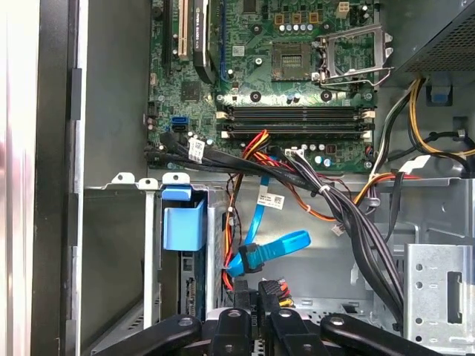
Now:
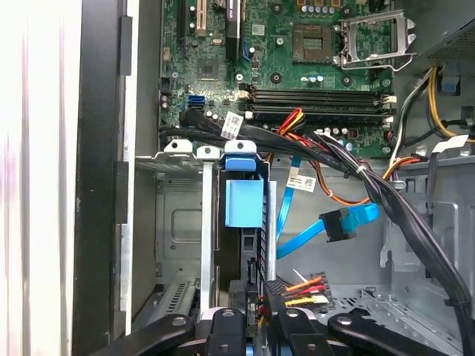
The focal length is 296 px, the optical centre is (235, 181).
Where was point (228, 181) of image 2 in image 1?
[166, 209]
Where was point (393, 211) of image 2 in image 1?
[351, 232]
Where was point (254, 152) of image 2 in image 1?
[188, 183]
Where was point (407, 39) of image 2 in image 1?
[384, 53]
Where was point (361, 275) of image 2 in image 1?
[344, 290]
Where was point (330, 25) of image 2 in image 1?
[309, 42]
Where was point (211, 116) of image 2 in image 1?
[192, 136]
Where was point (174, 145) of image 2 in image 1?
[120, 177]
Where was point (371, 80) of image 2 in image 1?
[352, 94]
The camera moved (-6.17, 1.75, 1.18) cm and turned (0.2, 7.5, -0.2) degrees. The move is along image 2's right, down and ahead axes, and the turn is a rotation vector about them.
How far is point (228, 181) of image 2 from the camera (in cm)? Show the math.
Same point in image 1: (166, 209)
Lens distortion: small
Without the rotation = (166, 209) rotated by (-0.2, -7.5, 0.2) degrees = (123, 211)
Shift in x = 123 - 228 = -105 px
Pixels from centre = 123 - 235 = -112 px
Depth = (focal length * move right - pixels from centre * move ahead) / shift = (296 * (-6.17) - (-112) * 1.18) / (-105) = (-1826.32 - (-132.16)) / (-105) = -1694.16 / (-105) = 16.1 cm
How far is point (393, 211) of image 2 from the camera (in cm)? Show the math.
Same point in image 1: (351, 232)
Lens distortion: small
Without the rotation = (351, 232) rotated by (-0.2, -7.5, 0.2) degrees = (308, 231)
Shift in x = 308 - 393 = -85 px
Pixels from centre = 308 - 235 = 73 px
Depth = (focal length * move right - pixels from centre * move ahead) / shift = (296 * (-6.17) - 73 * 1.18) / (-85) = (-1826.32 - 86.14) / (-85) = -1912.46 / (-85) = 22.5 cm
